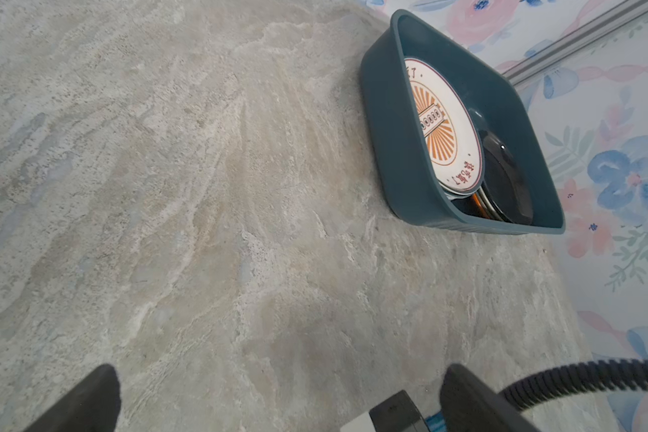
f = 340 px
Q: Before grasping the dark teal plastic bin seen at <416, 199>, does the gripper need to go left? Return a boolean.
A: false
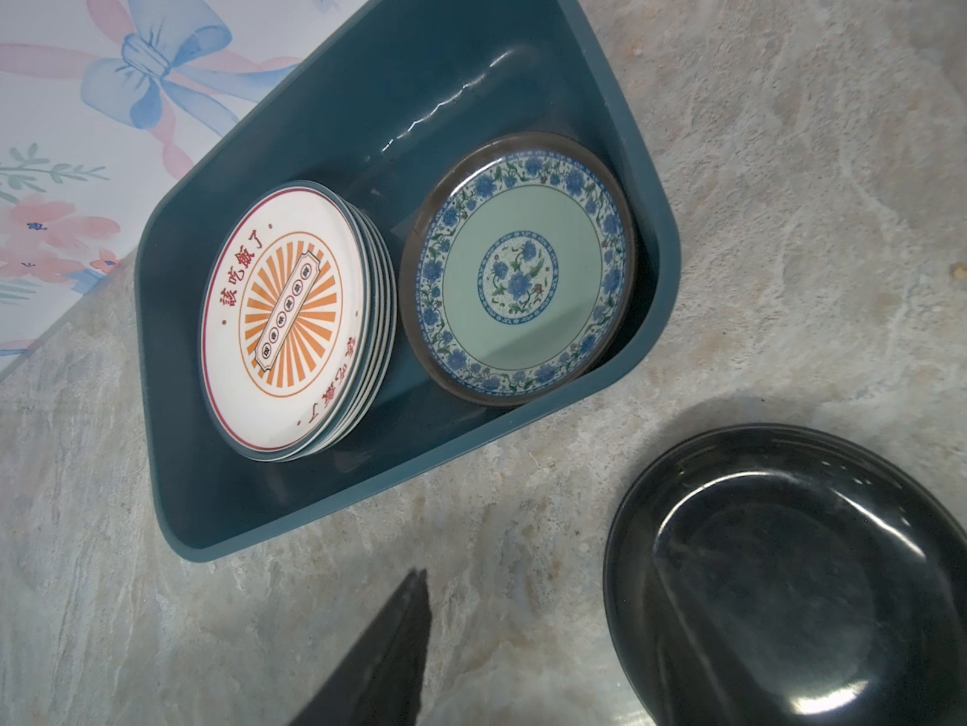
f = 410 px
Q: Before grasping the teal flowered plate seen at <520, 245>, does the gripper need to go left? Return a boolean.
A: true
